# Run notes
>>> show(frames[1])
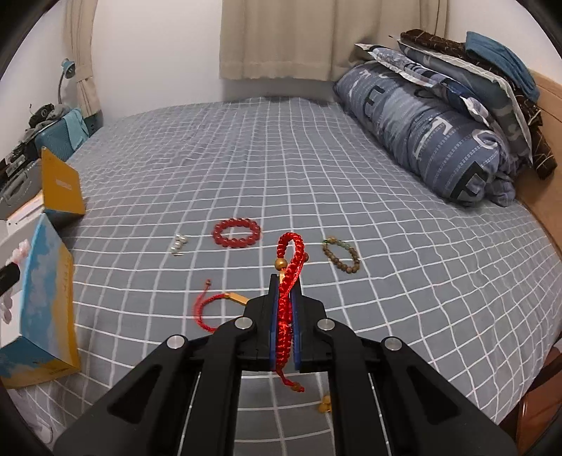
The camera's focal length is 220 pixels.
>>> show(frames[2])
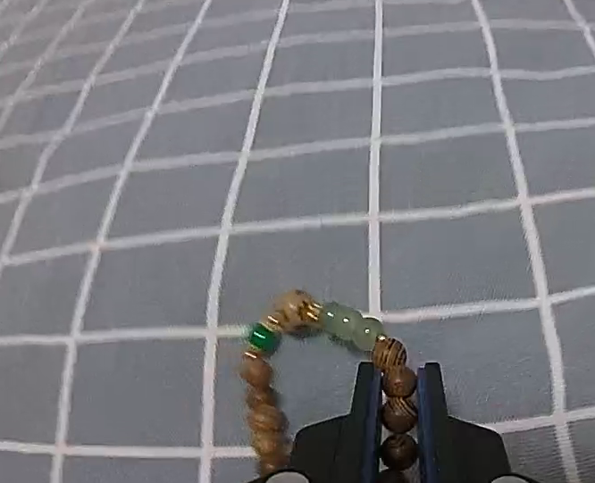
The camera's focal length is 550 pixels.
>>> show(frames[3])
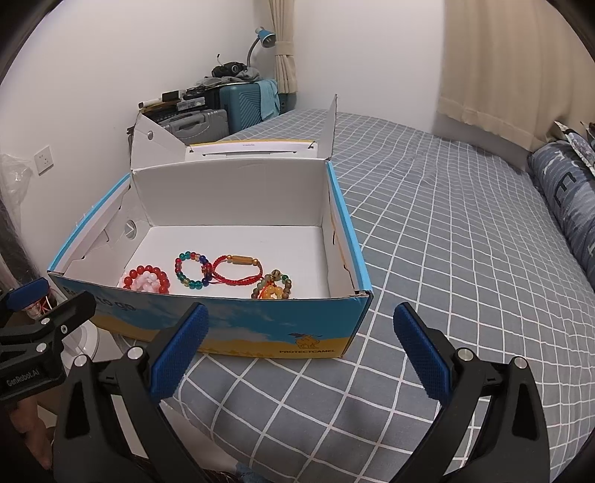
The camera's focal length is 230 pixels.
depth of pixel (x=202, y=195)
around 335 millimeters
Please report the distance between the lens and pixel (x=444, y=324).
around 234 millimeters
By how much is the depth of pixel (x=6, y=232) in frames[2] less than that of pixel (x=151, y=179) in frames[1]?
275 millimeters
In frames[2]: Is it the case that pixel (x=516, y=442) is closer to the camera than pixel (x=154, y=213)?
yes
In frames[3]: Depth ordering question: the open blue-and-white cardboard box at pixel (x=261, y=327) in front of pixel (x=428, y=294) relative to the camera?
yes
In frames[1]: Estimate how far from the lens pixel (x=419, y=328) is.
around 220 millimeters
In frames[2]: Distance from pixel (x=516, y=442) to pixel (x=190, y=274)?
around 111 millimeters
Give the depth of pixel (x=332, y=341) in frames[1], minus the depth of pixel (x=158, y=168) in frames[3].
-233 millimeters
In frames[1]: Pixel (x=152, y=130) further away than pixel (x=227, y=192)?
yes
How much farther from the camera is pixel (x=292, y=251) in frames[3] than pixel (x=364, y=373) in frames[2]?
219 millimeters
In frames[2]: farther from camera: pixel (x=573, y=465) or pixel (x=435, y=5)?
pixel (x=435, y=5)
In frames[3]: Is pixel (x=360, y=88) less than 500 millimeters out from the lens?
no
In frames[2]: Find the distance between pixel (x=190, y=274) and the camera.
around 177 millimeters
